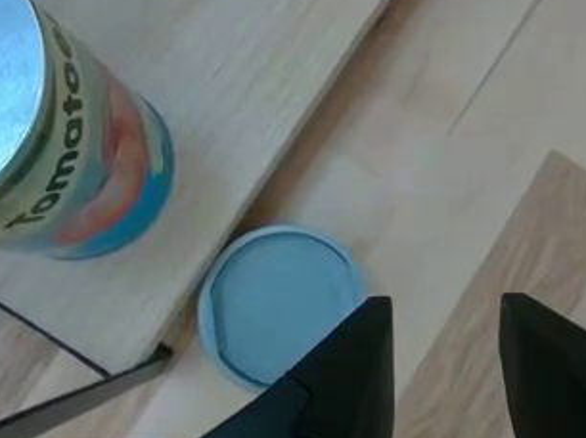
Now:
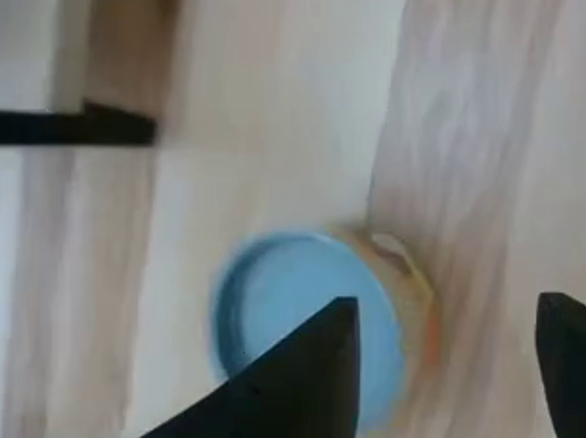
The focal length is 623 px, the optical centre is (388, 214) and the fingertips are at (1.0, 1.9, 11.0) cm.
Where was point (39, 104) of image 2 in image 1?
[138, 358]
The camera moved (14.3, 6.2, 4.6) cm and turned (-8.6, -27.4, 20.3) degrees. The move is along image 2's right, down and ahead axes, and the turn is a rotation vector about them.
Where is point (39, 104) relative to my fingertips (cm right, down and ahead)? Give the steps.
Match in image 1: (138, 358)
Lens distortion: small
With the camera's turn undone = (138, 358) rotated by (8.6, 27.4, -20.3) degrees = (489, 278)
Parallax in x = 489 − 39 = 450 px
Pixels from centre = 489 − 388 = 101 px
Depth = (focal length × move right − pixels from centre × move ahead) ÷ parallax = (623 × 14.3 − 101 × 4.6) ÷ 450 = (8908.9 − 464.6) ÷ 450 = 8444.3 ÷ 450 = 18.8 cm
Right of the camera ≈ -10.7 cm
Down from the camera ≈ -3.4 cm
From the fingertips = (right, down, depth) − fingertips = (-10.7, -3.4, 18.8) − (1.0, 1.9, 11.0) = (-11.7, -5.3, 7.8) cm
Between the fingers? no
